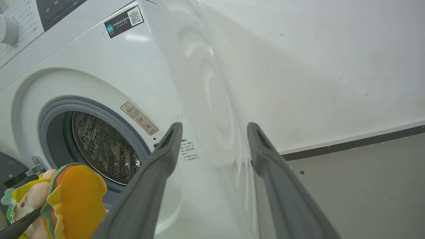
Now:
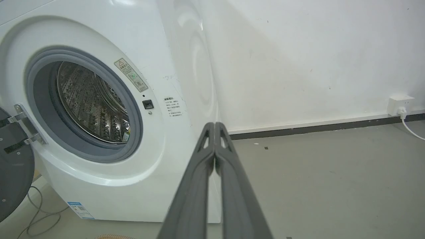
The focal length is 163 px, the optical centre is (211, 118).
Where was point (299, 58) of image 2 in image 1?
[325, 67]
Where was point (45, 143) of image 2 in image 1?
hidden
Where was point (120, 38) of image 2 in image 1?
[122, 82]
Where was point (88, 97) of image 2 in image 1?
[106, 137]
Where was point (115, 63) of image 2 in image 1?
[121, 107]
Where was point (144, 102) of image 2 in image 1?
[155, 145]
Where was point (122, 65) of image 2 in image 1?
[129, 109]
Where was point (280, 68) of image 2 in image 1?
[303, 81]
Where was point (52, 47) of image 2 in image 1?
[59, 98]
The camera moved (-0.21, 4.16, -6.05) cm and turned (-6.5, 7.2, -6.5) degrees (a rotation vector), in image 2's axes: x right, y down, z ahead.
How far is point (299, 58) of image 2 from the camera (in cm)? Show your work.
Same point in image 1: (325, 67)
Lens distortion: small
With the camera's turn undone = (325, 67) rotated by (6.5, -7.2, 6.5) degrees = (306, 63)
Disparity in x = 306 − 299 = 7 px, too small to triangulate
Depth by eye ≈ 75.9 cm
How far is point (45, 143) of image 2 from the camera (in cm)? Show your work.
Same point in image 1: hidden, so can't triangulate
Depth by eye ≈ 49.9 cm
